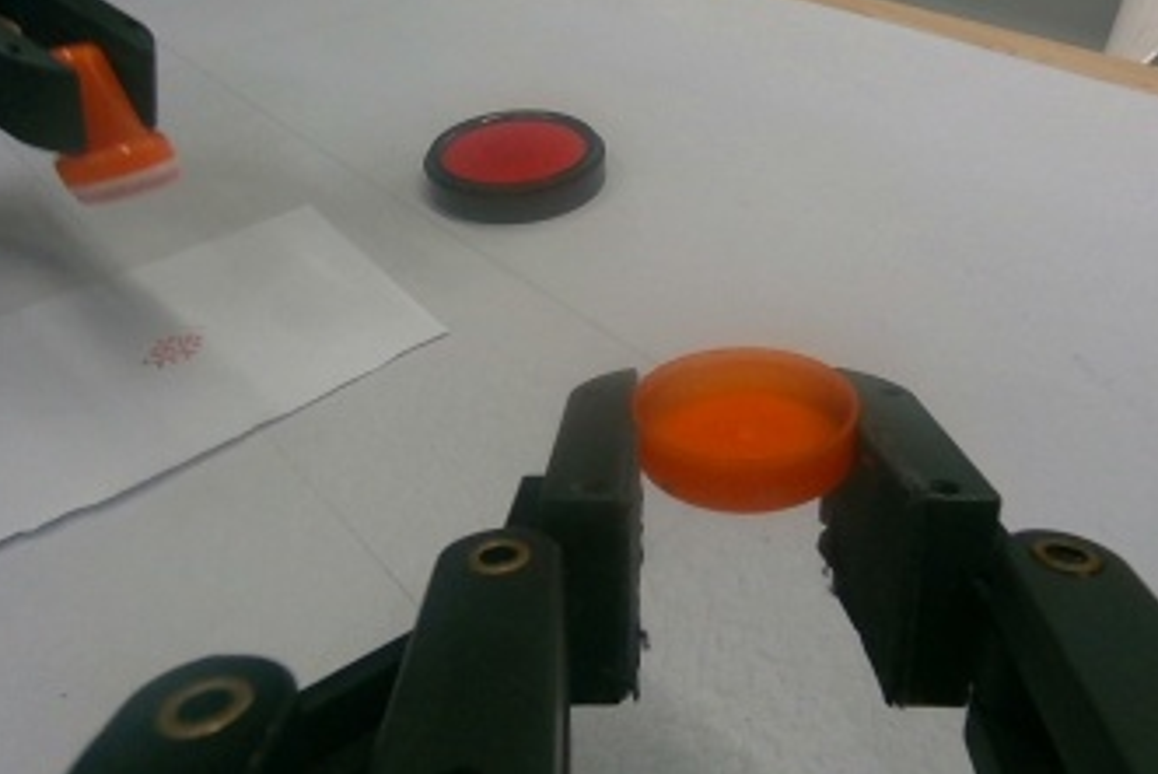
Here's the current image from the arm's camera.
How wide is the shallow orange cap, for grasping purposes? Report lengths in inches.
About 1.0 in

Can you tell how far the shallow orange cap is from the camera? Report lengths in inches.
About 3.7 in

